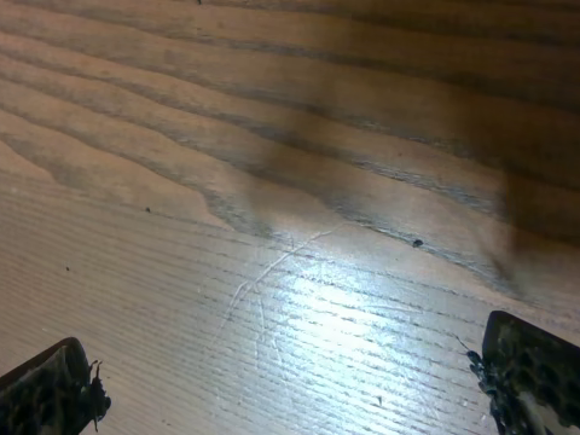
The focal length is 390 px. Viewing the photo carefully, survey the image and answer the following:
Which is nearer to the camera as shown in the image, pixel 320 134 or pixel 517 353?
pixel 517 353

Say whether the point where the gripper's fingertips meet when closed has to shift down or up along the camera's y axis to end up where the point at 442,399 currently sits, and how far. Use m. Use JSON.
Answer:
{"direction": "down", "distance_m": 0.025}

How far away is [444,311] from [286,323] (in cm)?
5.3

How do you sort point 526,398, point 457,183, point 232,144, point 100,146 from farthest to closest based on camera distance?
1. point 100,146
2. point 232,144
3. point 457,183
4. point 526,398

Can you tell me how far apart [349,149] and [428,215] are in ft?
0.099

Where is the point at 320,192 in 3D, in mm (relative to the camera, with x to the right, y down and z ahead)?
(10, -8, 126)

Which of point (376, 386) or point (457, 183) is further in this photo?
point (376, 386)

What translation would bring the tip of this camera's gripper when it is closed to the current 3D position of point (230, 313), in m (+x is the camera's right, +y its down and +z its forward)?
(-0.018, 0.003, 0.056)

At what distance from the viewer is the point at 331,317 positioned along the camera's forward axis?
0.136 metres

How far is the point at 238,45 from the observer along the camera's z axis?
12.3 centimetres

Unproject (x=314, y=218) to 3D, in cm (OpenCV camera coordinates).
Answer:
(0.8, 0.0, 12.9)

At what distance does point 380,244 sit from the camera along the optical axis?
0.405 ft

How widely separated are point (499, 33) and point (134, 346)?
178 millimetres

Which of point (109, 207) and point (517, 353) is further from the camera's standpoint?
point (109, 207)

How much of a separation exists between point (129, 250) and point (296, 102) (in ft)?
0.308

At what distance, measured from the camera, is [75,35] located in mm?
144

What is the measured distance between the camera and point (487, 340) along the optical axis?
95 millimetres

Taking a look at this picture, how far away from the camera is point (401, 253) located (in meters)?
0.122

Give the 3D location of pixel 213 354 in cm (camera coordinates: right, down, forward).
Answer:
(-3.1, 5.6, 15.9)

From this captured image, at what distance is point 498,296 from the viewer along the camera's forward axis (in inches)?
4.55

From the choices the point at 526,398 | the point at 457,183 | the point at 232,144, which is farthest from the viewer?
the point at 232,144

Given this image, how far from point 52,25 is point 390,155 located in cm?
13.7

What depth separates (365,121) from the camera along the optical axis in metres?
0.116

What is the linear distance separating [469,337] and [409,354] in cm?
1.9

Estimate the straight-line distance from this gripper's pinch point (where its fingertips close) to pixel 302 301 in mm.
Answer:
45

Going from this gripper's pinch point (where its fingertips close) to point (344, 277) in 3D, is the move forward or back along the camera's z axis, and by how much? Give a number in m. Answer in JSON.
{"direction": "forward", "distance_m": 0.036}

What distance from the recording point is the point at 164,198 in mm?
148
